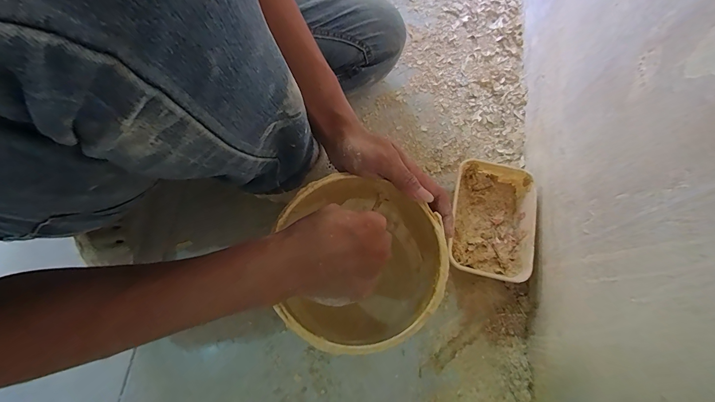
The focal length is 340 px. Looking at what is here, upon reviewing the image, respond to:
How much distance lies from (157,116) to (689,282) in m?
0.38

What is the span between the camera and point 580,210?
41.0cm

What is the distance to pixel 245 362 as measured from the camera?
46.9 cm

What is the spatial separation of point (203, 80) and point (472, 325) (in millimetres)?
480

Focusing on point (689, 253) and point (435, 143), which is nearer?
point (689, 253)

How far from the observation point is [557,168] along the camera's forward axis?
0.47 meters

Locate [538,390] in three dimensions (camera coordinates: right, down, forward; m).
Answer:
(0.236, 0.247, 0.438)

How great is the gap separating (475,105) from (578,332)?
1.316ft

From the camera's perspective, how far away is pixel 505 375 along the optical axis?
466 millimetres

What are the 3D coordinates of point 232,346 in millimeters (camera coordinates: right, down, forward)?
(-176, 205, 473)

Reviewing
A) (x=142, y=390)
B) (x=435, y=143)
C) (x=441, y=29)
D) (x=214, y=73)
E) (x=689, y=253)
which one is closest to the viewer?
(x=214, y=73)

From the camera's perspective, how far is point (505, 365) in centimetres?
46.7

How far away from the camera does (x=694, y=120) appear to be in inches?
11.09

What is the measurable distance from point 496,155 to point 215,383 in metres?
0.56

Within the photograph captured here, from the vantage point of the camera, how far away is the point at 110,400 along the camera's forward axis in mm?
445

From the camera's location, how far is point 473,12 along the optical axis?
694 mm

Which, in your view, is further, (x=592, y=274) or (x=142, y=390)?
(x=142, y=390)

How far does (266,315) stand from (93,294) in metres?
0.28

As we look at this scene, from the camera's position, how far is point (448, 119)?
608 millimetres

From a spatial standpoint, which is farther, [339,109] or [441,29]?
[441,29]

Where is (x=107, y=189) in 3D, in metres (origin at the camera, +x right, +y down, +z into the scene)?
(-0.183, -0.009, 0.246)

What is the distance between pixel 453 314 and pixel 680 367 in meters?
0.26

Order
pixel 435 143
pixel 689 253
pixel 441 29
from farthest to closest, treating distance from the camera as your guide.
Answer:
pixel 441 29, pixel 435 143, pixel 689 253
